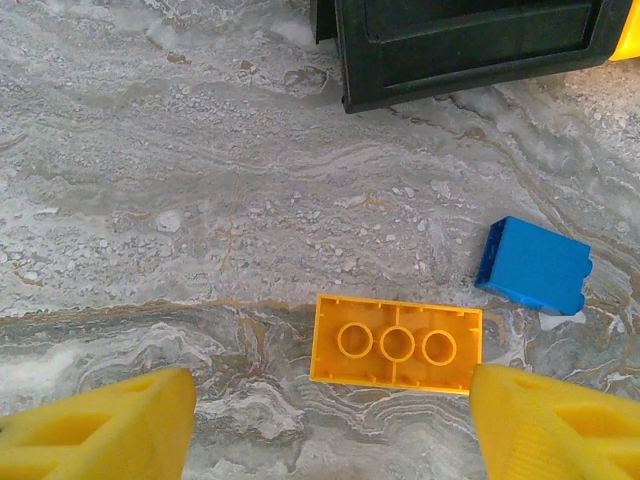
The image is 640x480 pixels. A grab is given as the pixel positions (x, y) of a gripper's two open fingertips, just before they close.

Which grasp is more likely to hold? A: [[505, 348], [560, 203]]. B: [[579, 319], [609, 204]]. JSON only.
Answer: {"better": "A", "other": "slips"}

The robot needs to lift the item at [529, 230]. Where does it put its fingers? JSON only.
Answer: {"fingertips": [[513, 328], [543, 215]]}

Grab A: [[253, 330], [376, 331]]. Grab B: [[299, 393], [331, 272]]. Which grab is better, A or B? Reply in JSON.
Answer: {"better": "B", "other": "finger_hits_object"}

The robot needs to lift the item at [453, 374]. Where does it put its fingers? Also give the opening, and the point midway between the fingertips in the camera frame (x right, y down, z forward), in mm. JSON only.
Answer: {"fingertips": [[383, 410], [392, 276]], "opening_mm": 55, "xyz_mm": [26, 42, 164]}

